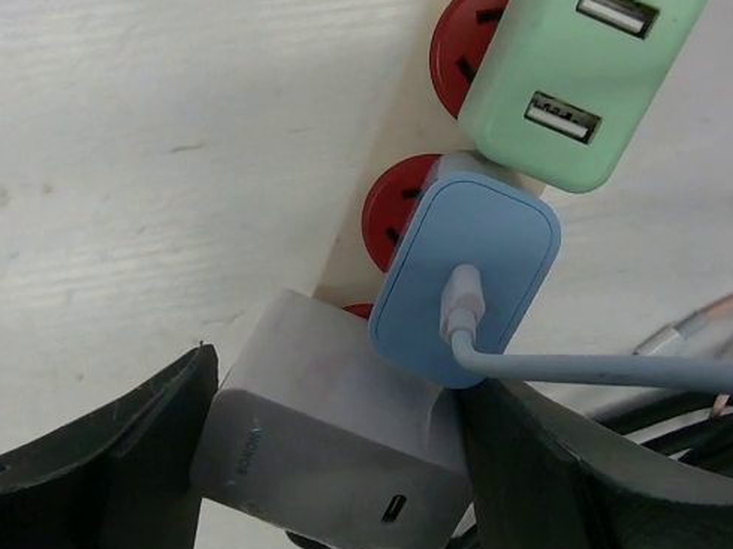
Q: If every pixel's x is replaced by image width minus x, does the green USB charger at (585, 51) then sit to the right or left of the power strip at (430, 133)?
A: left
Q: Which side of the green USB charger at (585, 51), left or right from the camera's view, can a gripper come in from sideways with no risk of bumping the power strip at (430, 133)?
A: right
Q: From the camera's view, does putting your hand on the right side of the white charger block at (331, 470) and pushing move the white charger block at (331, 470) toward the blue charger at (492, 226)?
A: no
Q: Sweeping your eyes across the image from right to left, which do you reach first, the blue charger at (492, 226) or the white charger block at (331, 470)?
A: the blue charger
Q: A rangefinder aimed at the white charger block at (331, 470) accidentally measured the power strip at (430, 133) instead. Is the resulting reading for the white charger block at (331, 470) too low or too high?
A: too high
